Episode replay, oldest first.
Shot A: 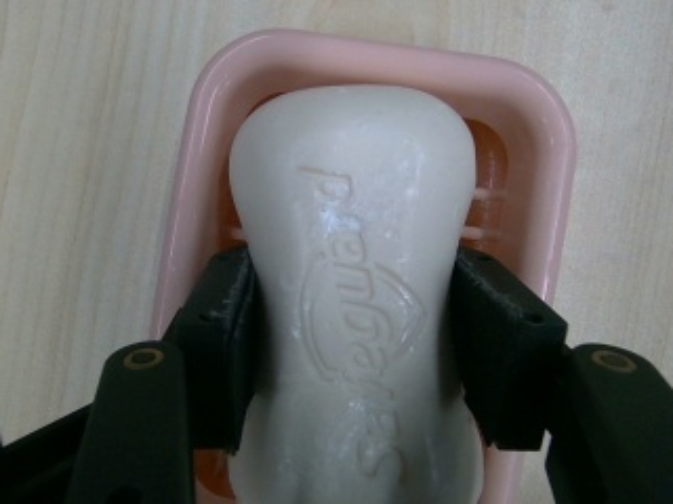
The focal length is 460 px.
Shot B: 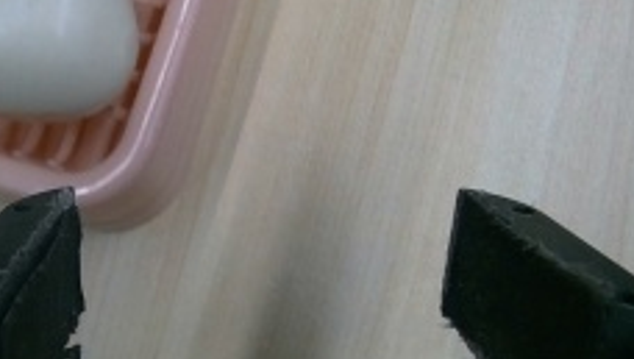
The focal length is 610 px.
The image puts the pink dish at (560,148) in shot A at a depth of 3.9 inches.
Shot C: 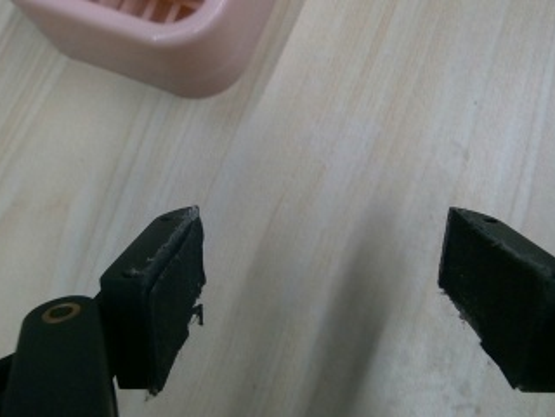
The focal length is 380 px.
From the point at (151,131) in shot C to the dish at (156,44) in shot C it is 1.5 inches.
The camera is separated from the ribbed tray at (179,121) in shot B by 5.3 inches.
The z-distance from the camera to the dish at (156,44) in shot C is 4.6 inches.
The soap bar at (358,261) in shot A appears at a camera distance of 2.9 inches.
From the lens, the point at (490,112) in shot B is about 6.5 inches away.
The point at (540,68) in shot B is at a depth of 6.6 inches.
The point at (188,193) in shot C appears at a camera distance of 5.5 inches.
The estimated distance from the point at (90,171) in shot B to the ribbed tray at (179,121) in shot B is 0.9 inches.
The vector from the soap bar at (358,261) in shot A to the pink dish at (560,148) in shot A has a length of 2.2 inches.
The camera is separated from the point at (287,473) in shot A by 2.8 inches.
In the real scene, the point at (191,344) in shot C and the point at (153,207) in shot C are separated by 2.0 inches, point to point.
